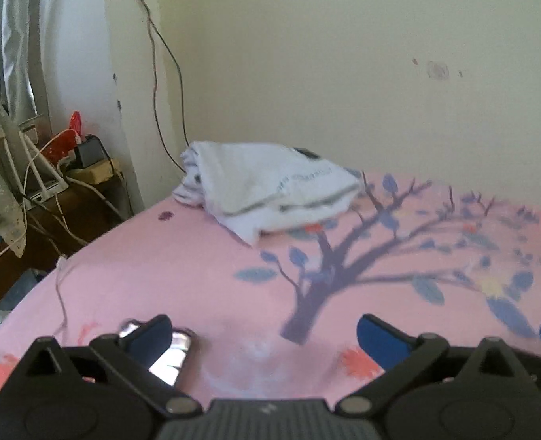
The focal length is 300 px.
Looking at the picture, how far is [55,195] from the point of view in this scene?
0.52m

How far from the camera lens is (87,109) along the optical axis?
2.066 ft

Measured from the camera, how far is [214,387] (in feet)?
0.64

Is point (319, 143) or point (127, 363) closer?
point (127, 363)

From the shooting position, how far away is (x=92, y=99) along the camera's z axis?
60.8cm

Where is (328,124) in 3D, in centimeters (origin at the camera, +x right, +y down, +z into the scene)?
(10.8, -18.1, 53.2)

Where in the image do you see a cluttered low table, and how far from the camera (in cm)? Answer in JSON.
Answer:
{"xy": [84, 209], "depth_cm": 57.1}

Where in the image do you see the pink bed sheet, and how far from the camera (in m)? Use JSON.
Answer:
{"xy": [190, 278], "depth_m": 0.314}

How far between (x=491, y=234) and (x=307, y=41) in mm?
433

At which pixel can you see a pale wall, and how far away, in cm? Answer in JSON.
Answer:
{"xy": [341, 76], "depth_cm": 47.2}

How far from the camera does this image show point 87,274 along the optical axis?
0.34 m

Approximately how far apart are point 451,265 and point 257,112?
1.529 feet

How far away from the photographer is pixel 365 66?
0.44m

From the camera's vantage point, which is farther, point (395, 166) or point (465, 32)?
point (395, 166)

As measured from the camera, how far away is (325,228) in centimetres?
36.9

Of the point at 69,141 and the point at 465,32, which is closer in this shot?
the point at 465,32

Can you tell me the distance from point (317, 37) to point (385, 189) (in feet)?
0.96

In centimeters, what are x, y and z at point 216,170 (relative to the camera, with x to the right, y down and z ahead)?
(-7.7, -7.2, 41.8)

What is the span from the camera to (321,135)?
1.804ft

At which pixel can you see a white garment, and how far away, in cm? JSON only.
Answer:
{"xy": [269, 190], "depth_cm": 42.7}

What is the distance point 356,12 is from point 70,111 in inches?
29.93

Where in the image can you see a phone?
(169, 357)
